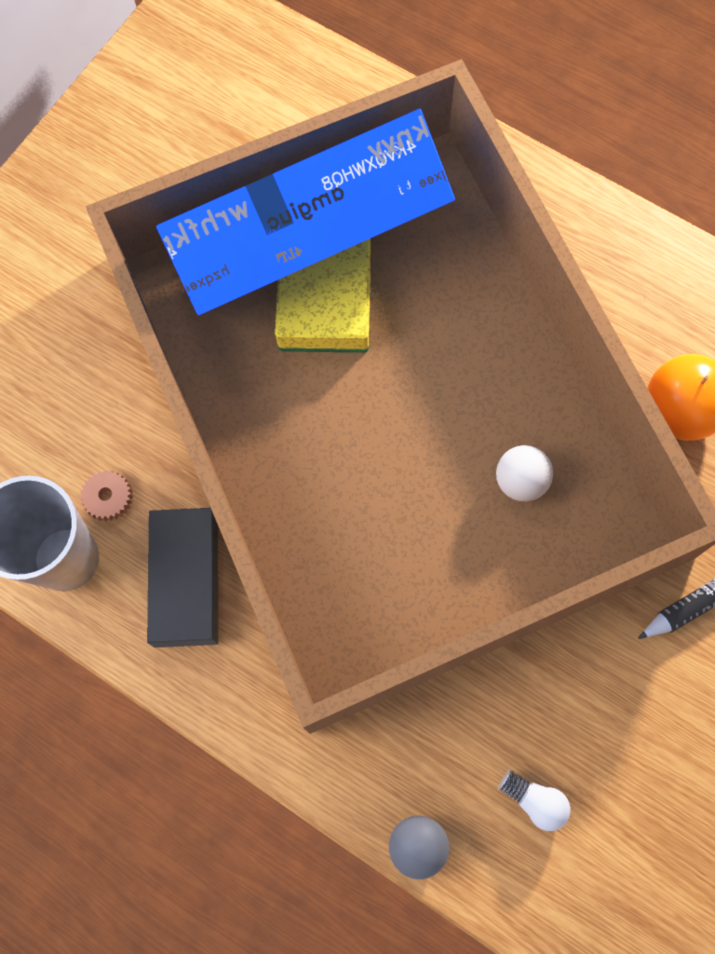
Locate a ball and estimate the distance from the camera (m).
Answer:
[524,473], 0.727 m

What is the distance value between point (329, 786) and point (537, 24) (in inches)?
61.87

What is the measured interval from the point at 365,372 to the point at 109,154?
0.284m

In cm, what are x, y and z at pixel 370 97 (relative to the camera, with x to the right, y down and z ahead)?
(0.9, -28.1, 77.8)

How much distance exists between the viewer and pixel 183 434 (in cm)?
70.4

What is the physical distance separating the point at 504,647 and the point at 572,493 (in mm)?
123

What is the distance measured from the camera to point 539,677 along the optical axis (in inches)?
28.66

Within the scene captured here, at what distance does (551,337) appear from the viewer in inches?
31.41

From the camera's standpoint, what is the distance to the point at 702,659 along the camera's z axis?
0.730 metres

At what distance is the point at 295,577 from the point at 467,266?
277 millimetres

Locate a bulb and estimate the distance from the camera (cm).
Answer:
(537, 801), 68.2 cm

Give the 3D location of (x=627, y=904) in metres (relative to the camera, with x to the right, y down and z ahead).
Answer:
(0.176, 0.279, 0.685)

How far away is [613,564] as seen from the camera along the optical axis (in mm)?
747

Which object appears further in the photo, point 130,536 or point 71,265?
point 71,265

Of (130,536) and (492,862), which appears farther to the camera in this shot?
(130,536)

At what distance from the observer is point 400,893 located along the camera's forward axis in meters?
1.454

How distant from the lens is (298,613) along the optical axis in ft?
2.430

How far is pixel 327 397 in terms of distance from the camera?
78.7 centimetres

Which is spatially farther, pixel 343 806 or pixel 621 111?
pixel 621 111
